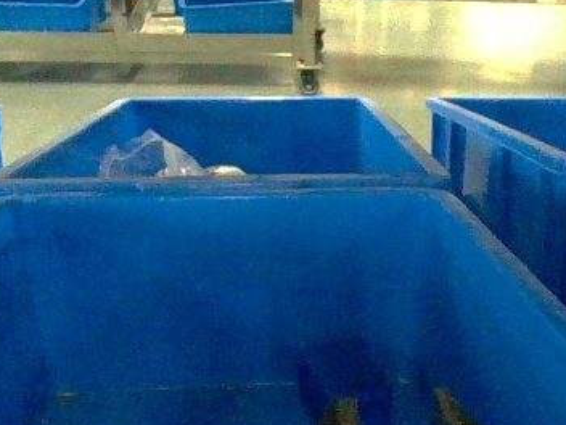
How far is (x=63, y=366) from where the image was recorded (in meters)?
0.49

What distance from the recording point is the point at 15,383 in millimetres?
442

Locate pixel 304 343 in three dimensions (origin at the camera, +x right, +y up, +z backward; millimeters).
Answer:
(17, -100, -490)

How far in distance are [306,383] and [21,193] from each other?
24.2 centimetres

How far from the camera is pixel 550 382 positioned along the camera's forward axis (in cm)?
25.8

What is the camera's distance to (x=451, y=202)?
1.430 feet

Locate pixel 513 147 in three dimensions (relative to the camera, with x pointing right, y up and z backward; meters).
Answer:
(0.208, 0.059, -0.579)

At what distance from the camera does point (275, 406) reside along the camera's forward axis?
1.546 feet

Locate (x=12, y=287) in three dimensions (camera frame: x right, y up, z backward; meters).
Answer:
(-0.180, -0.051, -0.448)

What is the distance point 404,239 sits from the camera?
47.0 centimetres

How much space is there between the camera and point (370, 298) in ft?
1.58

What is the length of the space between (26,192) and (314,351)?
23.3cm

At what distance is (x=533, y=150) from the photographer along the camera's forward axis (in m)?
0.54

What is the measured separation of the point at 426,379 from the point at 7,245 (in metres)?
0.30

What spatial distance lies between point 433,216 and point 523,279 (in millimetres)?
150

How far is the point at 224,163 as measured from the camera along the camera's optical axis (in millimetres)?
950

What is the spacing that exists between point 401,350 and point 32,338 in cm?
26.9

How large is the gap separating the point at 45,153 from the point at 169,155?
13.8cm
